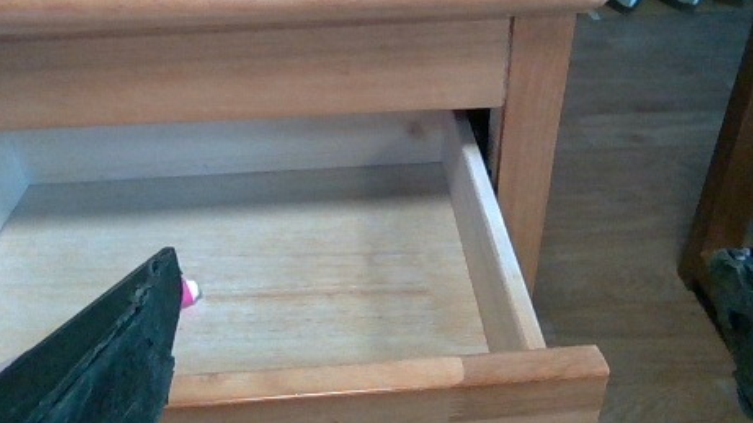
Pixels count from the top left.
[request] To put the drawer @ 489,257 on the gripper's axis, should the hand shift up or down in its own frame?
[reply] down
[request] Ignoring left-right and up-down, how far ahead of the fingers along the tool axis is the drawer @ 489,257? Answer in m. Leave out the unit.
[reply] 0.204
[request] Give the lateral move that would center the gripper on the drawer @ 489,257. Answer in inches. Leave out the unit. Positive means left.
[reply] -2.0
